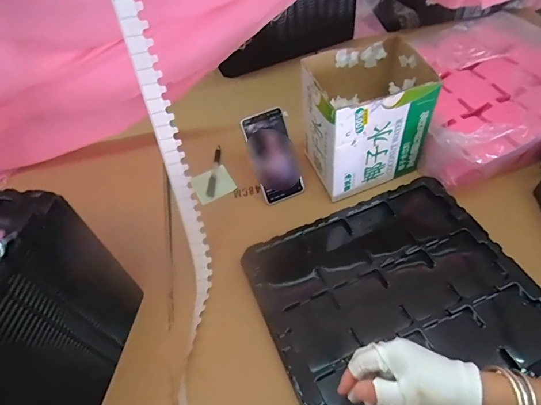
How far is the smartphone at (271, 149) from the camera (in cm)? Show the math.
Edge pixels: (260, 112), (287, 198)
True size across the view ~ 16.6 cm
Apparent size = sqrt((287 - 260)**2 + (198 - 112)**2) = 90 px
Focal length ~ 380 px
Distance from the camera = focal length * true size / apparent size = 380 * 16.6 / 90 = 70.1 cm
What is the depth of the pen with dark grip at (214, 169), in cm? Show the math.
Edge pixels: (219, 145), (209, 197)
True size across the view ~ 11.0 cm
Apparent size = sqrt((219 - 209)**2 + (197 - 145)**2) = 53 px
Distance from the camera = focal length * true size / apparent size = 380 * 11.0 / 53 = 78.9 cm
